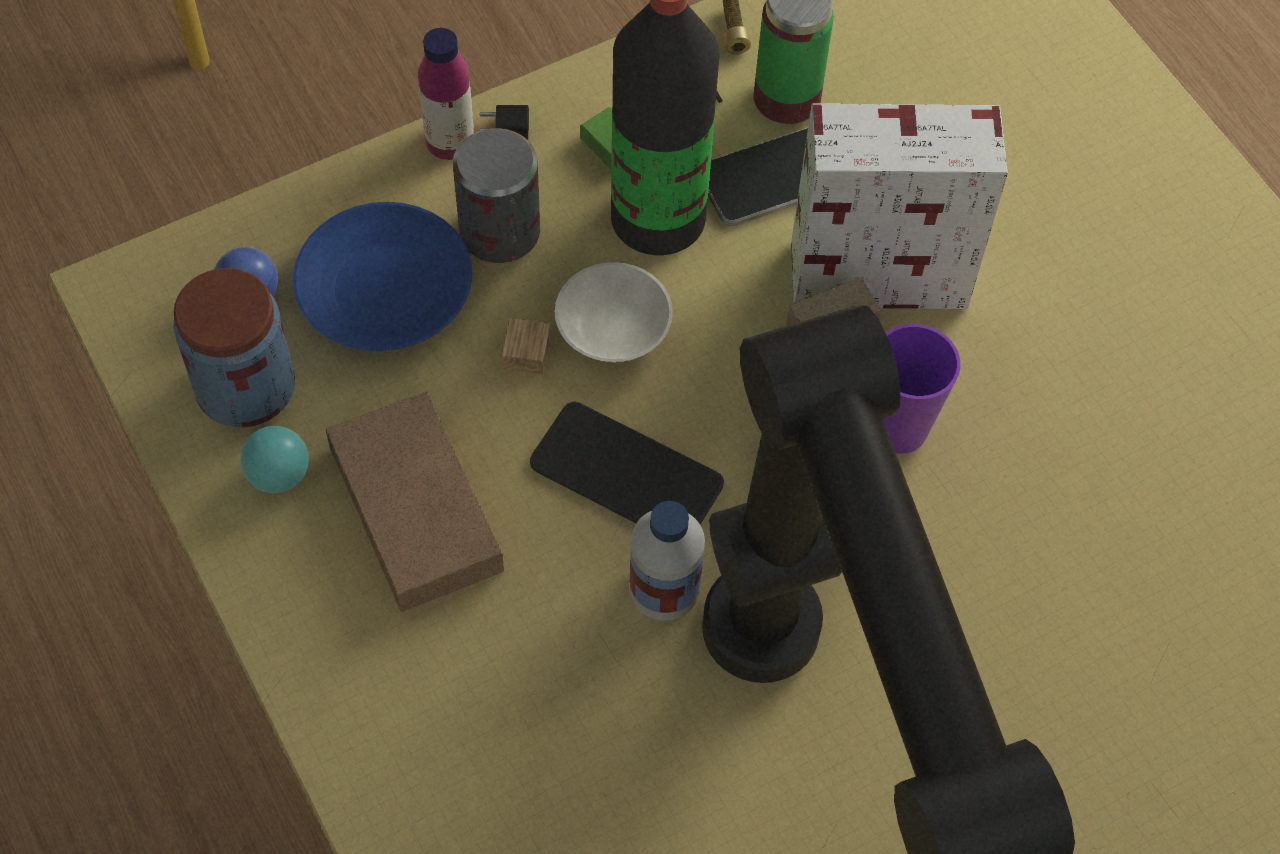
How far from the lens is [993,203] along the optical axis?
170.7cm

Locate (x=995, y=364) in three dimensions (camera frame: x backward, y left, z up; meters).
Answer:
(-1.821, -0.316, 0.055)

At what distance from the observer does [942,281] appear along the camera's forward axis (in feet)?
5.935

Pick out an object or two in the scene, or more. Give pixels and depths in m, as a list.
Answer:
- bottle (666, 562): 1.610 m
- plug (510, 118): 1.916 m

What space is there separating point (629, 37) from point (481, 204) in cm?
21.3

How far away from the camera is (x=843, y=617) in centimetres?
169.8

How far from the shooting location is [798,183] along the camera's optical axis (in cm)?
190.4

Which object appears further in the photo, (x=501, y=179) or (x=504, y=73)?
(x=504, y=73)

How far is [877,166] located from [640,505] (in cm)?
34.5

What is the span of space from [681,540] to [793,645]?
0.132 m

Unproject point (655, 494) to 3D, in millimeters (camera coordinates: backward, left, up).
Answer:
(-1741, -13, -57)

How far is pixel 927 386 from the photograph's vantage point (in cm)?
175.8

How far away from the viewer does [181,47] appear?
2844 millimetres

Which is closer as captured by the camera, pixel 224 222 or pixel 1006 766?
pixel 1006 766

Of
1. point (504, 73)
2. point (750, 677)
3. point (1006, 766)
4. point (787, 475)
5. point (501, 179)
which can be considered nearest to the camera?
point (1006, 766)

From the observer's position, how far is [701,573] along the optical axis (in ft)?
5.477

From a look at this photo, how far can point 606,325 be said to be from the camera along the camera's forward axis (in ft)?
5.998

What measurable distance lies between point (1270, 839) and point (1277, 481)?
323 mm
